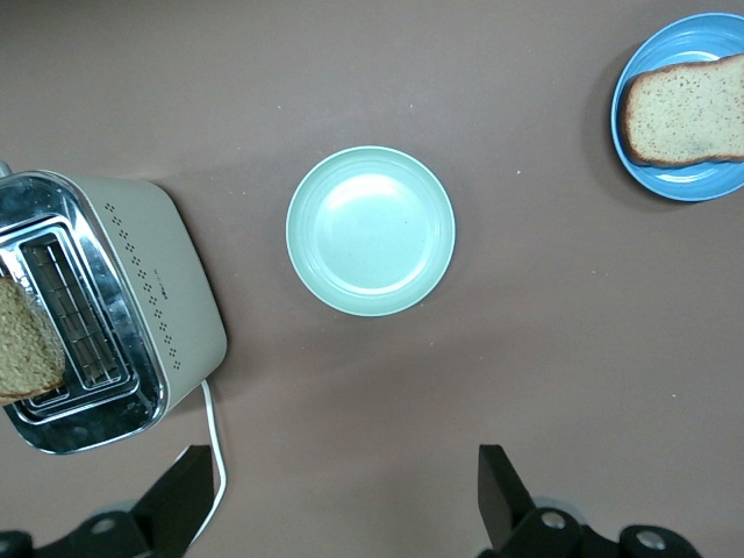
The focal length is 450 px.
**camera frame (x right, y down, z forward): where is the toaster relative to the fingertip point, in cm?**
(-22.4, -9.2, 21.6)

